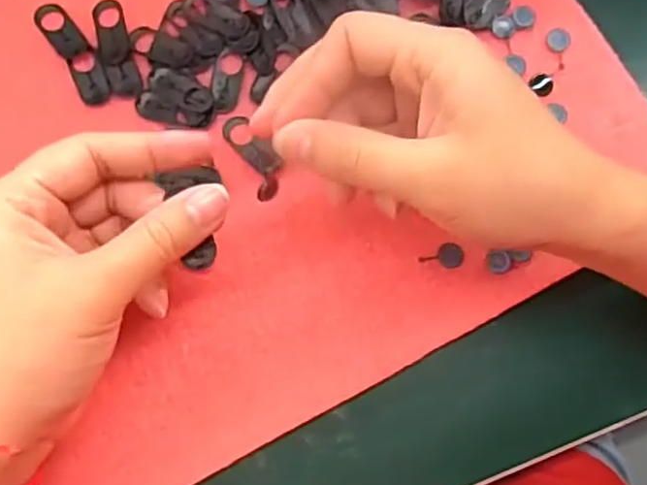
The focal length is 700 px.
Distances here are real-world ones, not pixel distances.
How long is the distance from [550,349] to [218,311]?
14.3 centimetres

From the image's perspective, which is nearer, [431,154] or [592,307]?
[431,154]

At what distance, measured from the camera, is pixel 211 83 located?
0.316 m

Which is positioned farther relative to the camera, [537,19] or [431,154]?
[537,19]

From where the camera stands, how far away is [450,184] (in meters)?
0.230

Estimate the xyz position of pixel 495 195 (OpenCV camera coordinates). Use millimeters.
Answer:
(56, -16, 228)

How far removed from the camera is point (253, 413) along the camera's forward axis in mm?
292

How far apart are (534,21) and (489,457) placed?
0.200 meters

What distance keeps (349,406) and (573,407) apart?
9.7 cm

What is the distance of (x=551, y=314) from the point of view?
0.989 ft

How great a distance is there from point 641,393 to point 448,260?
3.91 inches

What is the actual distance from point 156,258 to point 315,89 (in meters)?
0.082

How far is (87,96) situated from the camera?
0.315 meters

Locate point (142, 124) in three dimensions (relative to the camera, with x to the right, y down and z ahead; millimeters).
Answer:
(-81, -53, 313)

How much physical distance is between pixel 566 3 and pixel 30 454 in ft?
0.972

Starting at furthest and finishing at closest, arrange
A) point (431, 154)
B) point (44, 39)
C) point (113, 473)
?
point (44, 39) > point (113, 473) > point (431, 154)

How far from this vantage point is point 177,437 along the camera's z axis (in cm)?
29.1

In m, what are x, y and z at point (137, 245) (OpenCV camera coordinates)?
(-0.063, 0.001, 0.240)

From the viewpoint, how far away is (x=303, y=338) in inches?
11.75

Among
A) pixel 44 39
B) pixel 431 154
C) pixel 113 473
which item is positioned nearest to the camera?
pixel 431 154

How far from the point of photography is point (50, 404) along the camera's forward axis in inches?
8.83

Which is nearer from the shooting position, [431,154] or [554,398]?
[431,154]

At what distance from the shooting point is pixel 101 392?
0.966ft
